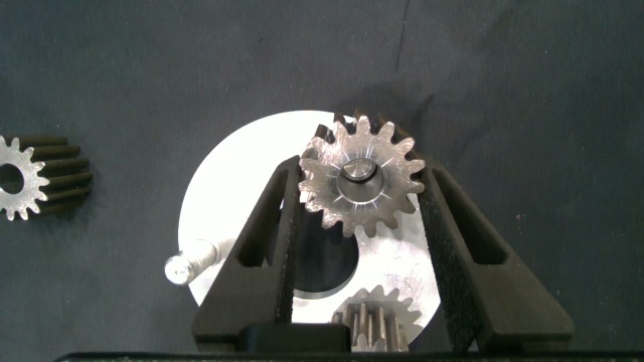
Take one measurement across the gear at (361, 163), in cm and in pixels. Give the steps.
Actual size ≈ 3.6 cm
Endpoints: (361, 116), (361, 224)
Apparent size = 224 − 116 = 108 px
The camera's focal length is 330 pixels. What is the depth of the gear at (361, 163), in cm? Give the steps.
Depth = focal length × actual size / apparent size = 330 × 3.6 / 108 = 11.0 cm
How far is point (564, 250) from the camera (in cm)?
15.2
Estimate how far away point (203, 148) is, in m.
0.169
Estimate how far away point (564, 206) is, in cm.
14.9
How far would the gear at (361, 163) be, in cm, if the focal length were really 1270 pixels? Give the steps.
Depth = focal length × actual size / apparent size = 1270 × 3.6 / 108 = 42.3 cm
